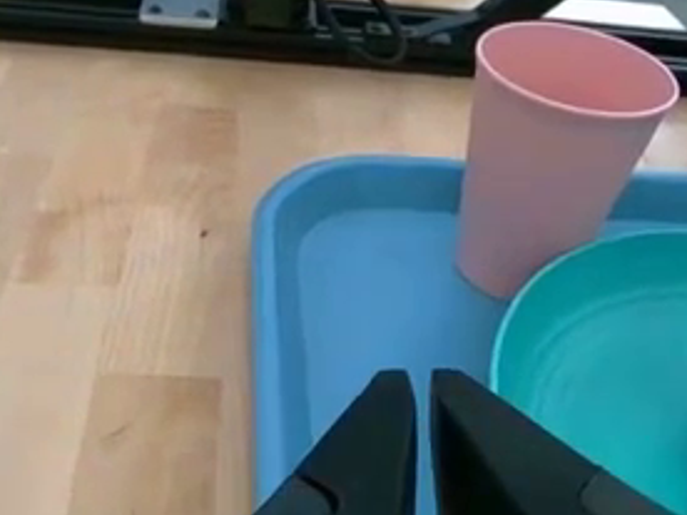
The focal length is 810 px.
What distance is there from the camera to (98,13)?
0.531 metres

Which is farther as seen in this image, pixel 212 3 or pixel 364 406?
pixel 212 3

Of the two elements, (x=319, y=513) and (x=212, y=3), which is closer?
(x=319, y=513)

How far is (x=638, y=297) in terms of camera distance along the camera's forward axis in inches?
13.94

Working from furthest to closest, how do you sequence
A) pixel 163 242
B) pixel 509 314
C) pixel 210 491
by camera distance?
pixel 163 242 → pixel 509 314 → pixel 210 491

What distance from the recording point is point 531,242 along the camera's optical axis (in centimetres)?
34.9

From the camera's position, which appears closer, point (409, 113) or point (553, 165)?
point (553, 165)

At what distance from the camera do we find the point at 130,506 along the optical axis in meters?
0.269

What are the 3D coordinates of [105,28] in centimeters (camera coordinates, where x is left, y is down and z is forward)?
(15.5, -14.9, 52.2)

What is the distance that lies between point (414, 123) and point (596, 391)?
235 millimetres

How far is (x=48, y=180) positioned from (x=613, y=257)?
0.904ft

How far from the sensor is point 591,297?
344 mm

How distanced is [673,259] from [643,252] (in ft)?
0.053

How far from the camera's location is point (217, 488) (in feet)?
0.912

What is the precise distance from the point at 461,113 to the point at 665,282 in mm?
200

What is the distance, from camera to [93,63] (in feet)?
1.679

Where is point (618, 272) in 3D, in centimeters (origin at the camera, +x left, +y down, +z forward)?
(-12.0, 0.7, 35.2)

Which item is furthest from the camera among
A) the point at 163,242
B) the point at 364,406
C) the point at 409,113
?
the point at 409,113

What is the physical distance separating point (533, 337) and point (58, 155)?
265 millimetres

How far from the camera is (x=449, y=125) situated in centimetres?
50.2

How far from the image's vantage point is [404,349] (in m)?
0.342

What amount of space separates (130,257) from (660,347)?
236 millimetres

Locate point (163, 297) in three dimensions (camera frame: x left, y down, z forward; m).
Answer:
(0.078, 0.017, 0.351)
